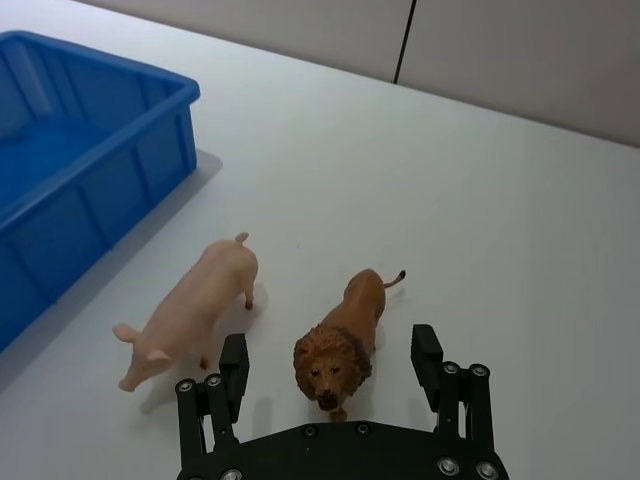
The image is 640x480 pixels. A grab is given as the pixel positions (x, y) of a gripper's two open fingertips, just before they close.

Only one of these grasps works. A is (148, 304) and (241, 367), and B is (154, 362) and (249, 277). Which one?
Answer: A

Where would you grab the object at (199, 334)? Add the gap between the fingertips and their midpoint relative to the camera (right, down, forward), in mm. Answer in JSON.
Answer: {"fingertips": [[138, 319], [258, 335]], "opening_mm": 65, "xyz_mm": [-64, 47, 211]}

